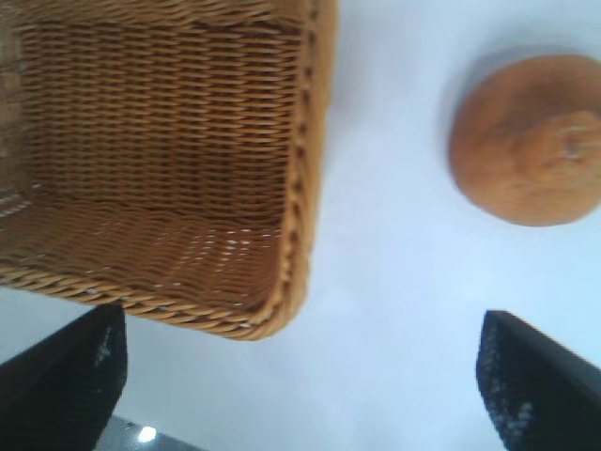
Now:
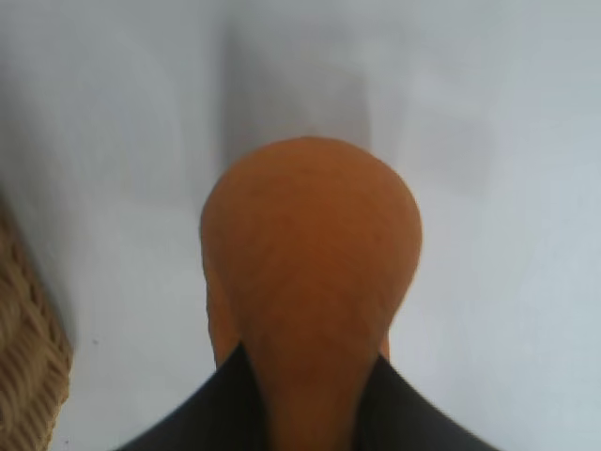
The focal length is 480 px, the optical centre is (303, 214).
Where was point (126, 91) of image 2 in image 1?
[432, 27]
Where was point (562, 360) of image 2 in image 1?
out of view
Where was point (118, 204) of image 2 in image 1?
[394, 99]
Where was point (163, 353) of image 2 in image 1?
[379, 213]
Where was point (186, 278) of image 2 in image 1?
[419, 159]
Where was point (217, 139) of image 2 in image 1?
[480, 67]
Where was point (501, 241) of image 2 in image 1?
out of view
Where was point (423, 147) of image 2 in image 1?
out of view
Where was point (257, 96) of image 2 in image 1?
[517, 44]
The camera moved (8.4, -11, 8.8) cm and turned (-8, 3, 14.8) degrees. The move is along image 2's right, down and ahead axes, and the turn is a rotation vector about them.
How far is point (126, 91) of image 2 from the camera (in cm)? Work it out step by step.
Match in image 1: (432, 27)
Lens distortion: small
With the camera's turn undone = (432, 27) rotated by (8, -3, -14.8) degrees = (350, -78)
Shift in x = 350 - 126 = 224 px
Pixels from centre = 350 - 303 = 47 px
Depth = (focal length · move right - pixels from centre · move ahead) / shift = (480 · 8.4 - 47 · 8.8) / 224 = (4032 - 413.6) / 224 = 3618.4 / 224 = 16.2 cm
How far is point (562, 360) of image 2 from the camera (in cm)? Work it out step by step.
Match in image 1: out of view, so can't triangulate
Depth ≈ 17.2 cm
